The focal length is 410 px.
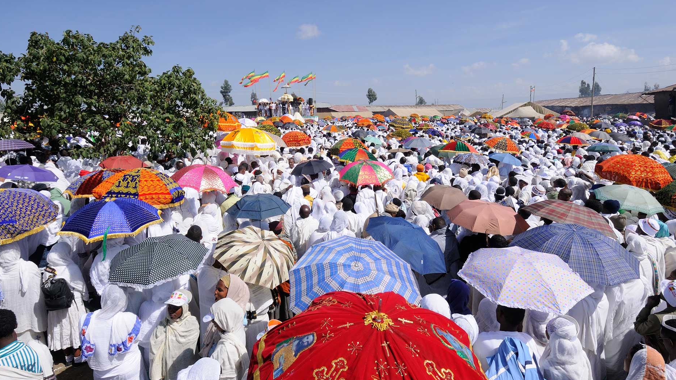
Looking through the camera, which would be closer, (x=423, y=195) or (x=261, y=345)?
(x=261, y=345)

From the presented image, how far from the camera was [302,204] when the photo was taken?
6193 mm

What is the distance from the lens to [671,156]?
11.9 m

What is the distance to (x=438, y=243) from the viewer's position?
4615 mm

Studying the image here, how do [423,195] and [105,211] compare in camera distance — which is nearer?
[105,211]

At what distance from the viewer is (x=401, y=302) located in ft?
8.08

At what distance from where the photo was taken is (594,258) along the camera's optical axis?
3.36 m

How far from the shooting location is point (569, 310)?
3.43 m

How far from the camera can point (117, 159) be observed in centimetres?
760

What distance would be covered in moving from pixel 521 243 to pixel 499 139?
31.5 feet

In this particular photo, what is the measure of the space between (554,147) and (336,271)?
1405cm

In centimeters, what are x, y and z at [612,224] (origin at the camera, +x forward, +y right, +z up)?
(503, 341, -42)

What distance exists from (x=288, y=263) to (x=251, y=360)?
4.88 ft

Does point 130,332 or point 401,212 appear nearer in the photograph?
point 130,332

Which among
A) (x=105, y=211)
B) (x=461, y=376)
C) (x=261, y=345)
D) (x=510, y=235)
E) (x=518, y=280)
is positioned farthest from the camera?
(x=510, y=235)

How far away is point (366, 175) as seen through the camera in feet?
21.9

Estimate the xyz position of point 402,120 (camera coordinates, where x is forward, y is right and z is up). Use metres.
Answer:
(32.47, 5.16, 5.58)

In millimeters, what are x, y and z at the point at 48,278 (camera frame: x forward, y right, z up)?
(3759, -2678, -822)

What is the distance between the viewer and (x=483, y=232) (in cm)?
457

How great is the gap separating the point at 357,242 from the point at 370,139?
1308cm

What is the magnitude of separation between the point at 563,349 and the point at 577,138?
15.0 metres

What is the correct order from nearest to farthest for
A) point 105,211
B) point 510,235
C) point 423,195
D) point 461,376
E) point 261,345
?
1. point 461,376
2. point 261,345
3. point 105,211
4. point 510,235
5. point 423,195

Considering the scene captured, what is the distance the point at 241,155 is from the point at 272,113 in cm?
2616
